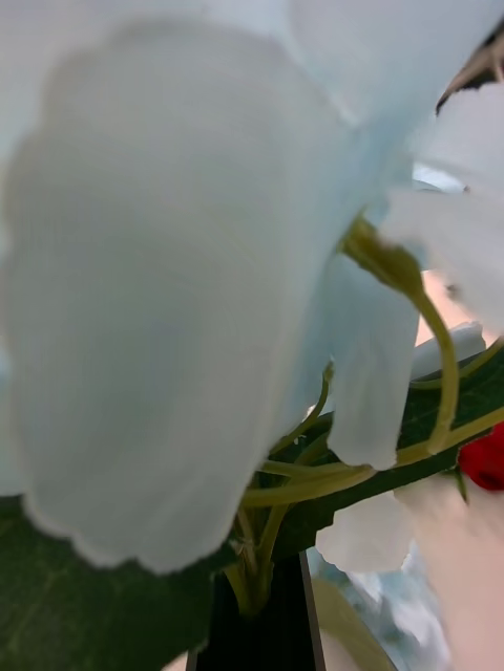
Q: How far is the point at (487,450) from me, looking through this camera? Measure in centimeters. Just the number.
A: 33
Q: Depth reading at the point at (426,507)? Measure in centimeters. Just the number.
A: 34
Q: Give me the direct distance from the point at (475,478) to the point at (419,591). Measure in centimeters. Just the number.
A: 10
Q: What's the camera's distance to the point at (445,486)? Measure in centimeters. Just the number.
A: 34
